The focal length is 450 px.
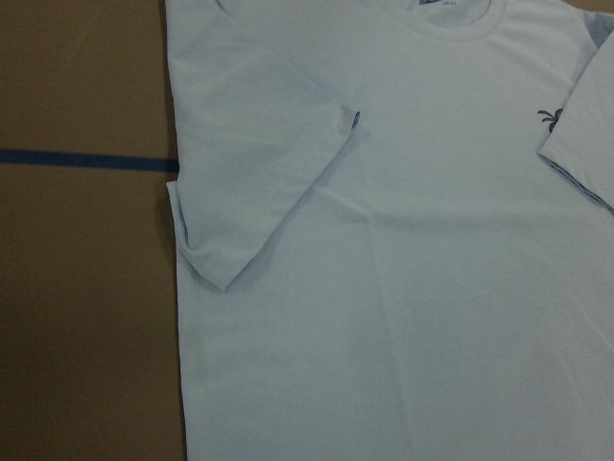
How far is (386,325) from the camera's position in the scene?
1.008 feet

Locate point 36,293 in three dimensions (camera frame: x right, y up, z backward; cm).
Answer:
(-15.2, -3.4, -25.1)

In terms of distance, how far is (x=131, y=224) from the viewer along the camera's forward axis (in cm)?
27.9

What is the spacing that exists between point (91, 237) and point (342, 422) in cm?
19.0

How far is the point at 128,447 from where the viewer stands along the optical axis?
0.240 meters

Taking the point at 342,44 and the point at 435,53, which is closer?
the point at 342,44

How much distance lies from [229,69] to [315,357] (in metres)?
0.219

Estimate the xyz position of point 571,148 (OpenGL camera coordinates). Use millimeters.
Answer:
(249, 80, -421)

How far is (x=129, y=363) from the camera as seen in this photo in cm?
25.3

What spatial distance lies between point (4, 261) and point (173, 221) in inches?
3.75

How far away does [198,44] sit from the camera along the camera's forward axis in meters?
0.337

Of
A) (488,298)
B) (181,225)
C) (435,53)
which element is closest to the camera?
(181,225)

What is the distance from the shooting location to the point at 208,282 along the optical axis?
28.1cm

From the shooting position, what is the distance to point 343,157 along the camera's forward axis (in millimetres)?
342

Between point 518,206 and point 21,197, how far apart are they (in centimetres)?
36.7

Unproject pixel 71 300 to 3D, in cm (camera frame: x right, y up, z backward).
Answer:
(-13.5, -3.8, -25.5)

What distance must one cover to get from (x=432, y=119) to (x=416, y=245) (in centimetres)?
11.9

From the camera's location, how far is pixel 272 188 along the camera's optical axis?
31.4 centimetres

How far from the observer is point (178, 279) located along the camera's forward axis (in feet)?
0.903

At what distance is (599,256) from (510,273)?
0.100 m

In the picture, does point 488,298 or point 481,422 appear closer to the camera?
point 481,422

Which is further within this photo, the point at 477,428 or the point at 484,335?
the point at 484,335

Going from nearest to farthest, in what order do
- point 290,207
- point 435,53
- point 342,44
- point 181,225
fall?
point 181,225 < point 290,207 < point 342,44 < point 435,53
